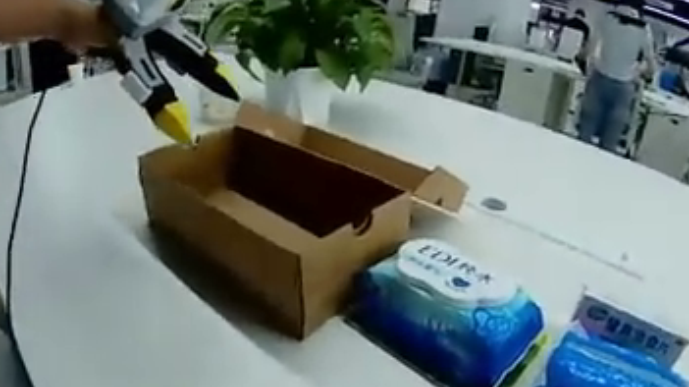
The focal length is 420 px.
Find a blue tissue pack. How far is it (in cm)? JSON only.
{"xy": [450, 317], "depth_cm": 30.8}
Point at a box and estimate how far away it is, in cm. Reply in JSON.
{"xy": [289, 205], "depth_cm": 50.8}
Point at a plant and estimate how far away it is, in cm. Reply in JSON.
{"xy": [297, 24], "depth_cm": 68.9}
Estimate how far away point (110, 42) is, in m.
0.29
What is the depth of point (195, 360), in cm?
30.1
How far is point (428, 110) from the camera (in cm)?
106.4
